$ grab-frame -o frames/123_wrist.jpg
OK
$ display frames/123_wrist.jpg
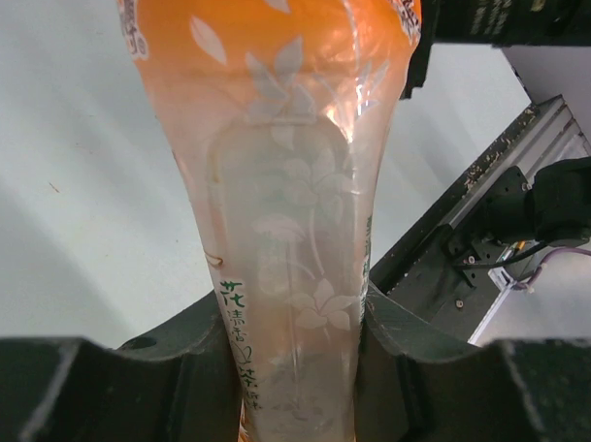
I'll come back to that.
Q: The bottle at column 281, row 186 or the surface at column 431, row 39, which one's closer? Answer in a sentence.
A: The nearer one is the bottle at column 281, row 186.
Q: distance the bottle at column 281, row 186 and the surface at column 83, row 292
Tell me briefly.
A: Around 28.3 centimetres, point to point.
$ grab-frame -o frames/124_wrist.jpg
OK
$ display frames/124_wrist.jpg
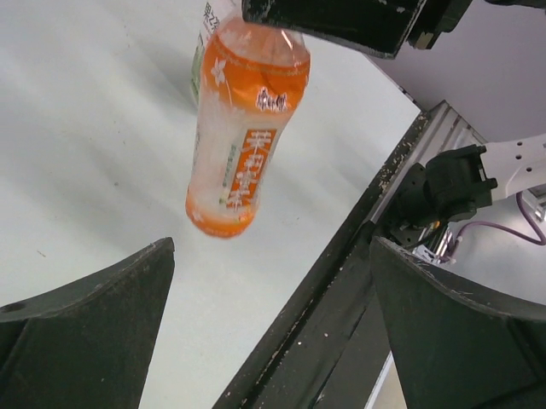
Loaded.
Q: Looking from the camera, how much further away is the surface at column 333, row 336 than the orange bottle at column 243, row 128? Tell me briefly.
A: Around 21.6 centimetres deeper.
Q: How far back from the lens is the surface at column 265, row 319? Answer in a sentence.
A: It's roughly 39.9 centimetres from the lens.
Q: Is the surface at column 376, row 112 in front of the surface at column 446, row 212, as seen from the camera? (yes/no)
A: no
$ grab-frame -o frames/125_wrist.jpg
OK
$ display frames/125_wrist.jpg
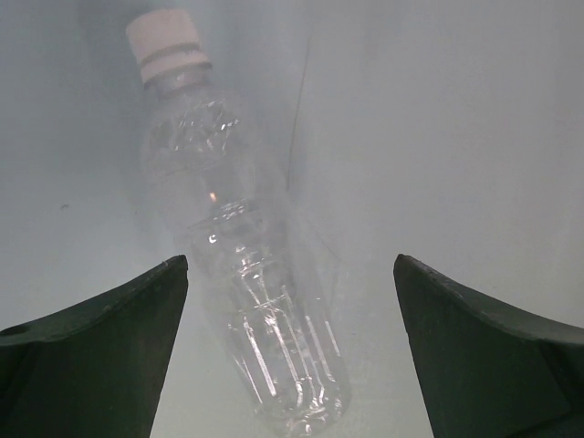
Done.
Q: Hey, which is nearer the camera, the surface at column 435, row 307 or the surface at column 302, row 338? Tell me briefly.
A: the surface at column 435, row 307
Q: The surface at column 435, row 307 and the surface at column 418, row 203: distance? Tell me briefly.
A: Roughly 13.4 centimetres in a straight line.
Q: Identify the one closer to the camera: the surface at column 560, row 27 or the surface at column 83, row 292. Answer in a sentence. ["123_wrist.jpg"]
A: Pretty sure it's the surface at column 560, row 27.
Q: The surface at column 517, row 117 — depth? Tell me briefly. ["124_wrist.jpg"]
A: Roughly 64.7 centimetres from the viewpoint.
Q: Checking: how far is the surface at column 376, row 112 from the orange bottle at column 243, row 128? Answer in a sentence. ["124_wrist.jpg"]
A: The distance is about 47.5 centimetres.
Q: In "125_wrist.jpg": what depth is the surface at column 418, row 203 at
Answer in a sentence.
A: It's about 22.9 centimetres away.
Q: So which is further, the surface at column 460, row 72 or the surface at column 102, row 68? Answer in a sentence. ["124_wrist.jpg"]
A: The surface at column 460, row 72 is further.
